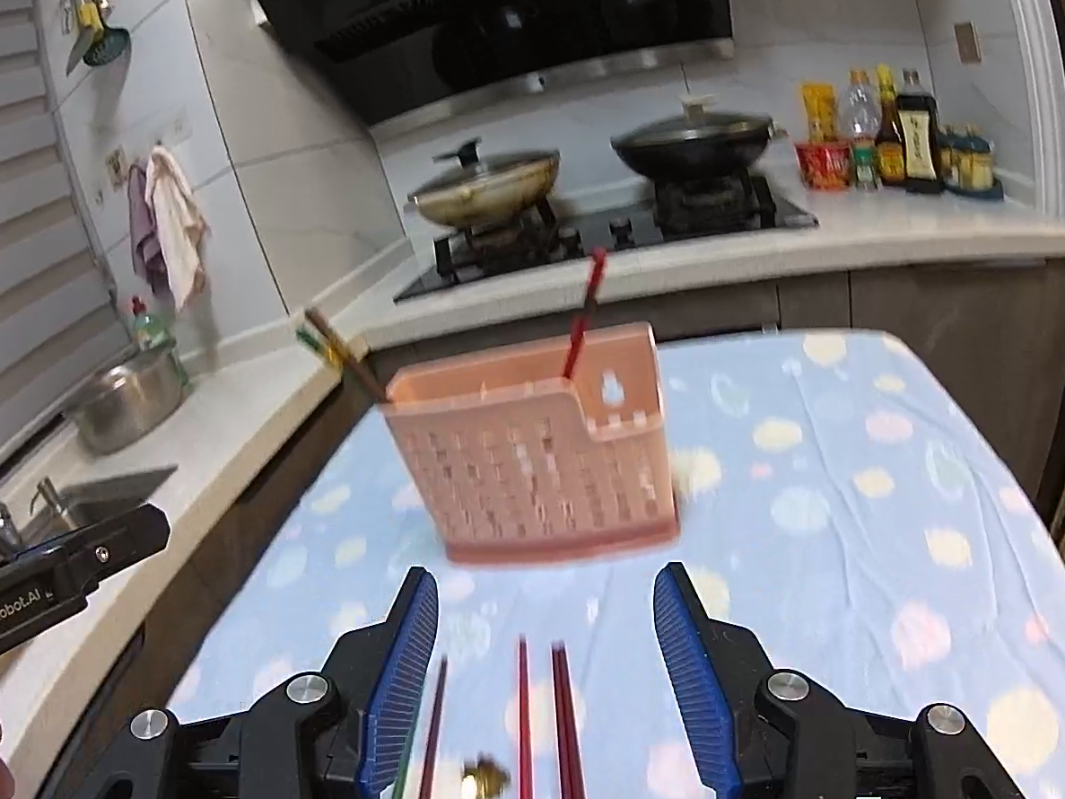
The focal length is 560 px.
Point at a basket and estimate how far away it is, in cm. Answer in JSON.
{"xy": [529, 466], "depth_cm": 36.8}
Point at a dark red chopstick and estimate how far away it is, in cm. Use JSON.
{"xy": [524, 680], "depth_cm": 32.3}
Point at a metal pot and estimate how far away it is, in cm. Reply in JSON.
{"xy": [693, 145], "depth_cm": 83.1}
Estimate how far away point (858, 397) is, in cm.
48.1
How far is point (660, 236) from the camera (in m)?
0.905
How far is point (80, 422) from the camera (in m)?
0.744
